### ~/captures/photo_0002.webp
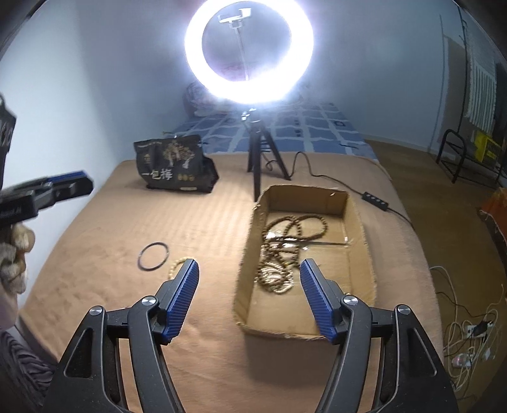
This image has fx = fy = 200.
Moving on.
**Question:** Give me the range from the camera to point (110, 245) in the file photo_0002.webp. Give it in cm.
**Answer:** 37.3 centimetres

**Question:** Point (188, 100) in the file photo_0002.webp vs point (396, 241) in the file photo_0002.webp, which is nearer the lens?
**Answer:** Point (396, 241) in the file photo_0002.webp

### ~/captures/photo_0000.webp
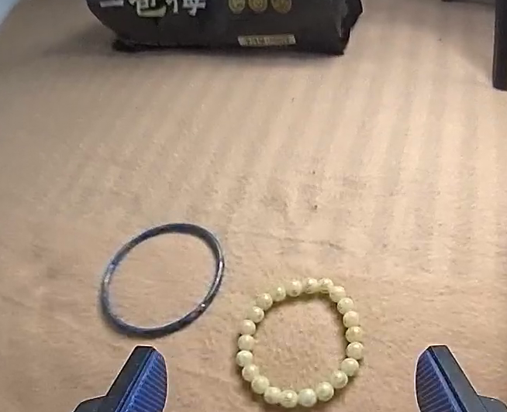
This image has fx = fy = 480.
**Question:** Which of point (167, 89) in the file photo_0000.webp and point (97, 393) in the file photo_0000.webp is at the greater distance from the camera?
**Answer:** Point (167, 89) in the file photo_0000.webp

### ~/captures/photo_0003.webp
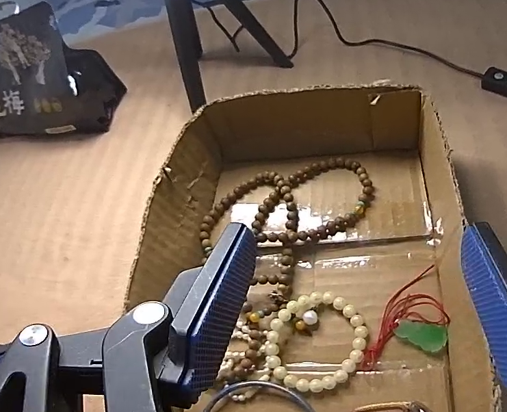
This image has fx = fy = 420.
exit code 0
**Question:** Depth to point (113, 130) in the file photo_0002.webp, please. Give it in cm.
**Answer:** 60.4 centimetres

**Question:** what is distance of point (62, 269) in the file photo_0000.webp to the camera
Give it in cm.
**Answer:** 27.0 centimetres

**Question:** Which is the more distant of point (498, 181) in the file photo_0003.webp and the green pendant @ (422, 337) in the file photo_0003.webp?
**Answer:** Point (498, 181) in the file photo_0003.webp

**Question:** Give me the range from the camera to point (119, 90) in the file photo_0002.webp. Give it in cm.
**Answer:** 57.5 centimetres

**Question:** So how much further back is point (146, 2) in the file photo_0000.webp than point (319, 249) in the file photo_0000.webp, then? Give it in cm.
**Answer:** 13.6 centimetres

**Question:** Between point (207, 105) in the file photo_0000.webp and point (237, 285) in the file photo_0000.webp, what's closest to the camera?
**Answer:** Point (237, 285) in the file photo_0000.webp

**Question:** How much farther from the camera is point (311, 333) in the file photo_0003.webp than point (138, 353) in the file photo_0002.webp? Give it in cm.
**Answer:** 19.9 centimetres

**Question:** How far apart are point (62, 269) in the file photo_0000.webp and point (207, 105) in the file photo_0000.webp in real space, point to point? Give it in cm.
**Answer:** 15.2 centimetres

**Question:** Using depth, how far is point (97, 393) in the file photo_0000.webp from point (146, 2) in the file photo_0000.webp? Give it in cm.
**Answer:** 30.8 centimetres

